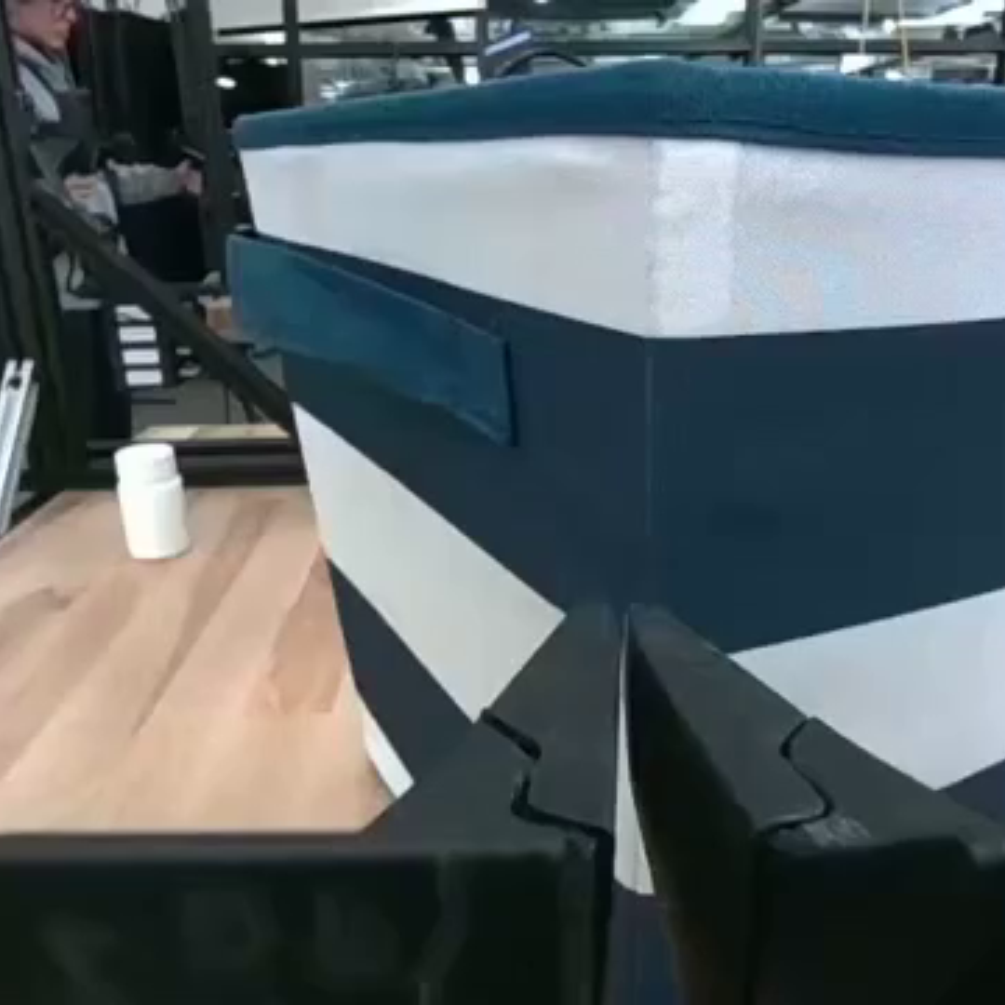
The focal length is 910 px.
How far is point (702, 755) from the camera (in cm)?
7.1
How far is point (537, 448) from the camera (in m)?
0.185
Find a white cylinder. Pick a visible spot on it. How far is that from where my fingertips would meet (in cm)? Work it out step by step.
Where the fingertips would meet: pixel (639, 655), depth ≈ 10.9 cm
White cylinder: pixel (149, 484), depth ≈ 59.4 cm
Ahead = object depth − fingertip depth = 59.4 − 10.9 = 48.5 cm
Right of the fingertips ≈ -27.3 cm
Down from the fingertips ≈ -2.9 cm
Distance = √(ahead² + right² + down²) = √(48.5² + (-27.3)² + (-2.9)²) = 55.7 cm
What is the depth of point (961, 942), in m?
0.036
